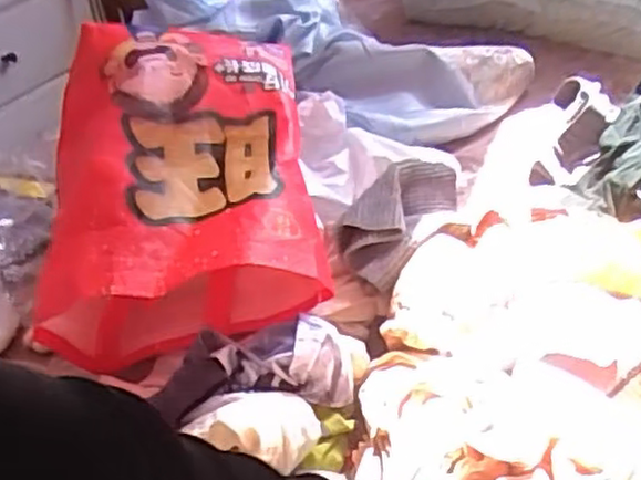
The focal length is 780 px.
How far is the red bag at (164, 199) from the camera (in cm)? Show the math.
Edge pixels: (115, 23), (115, 376)
Real size ≈ 34.2 cm
Size in the image = 376 - 23 = 353 px
Depth = focal length * real size / size in the image = 780 * 34.2 / 353 = 75.6 cm
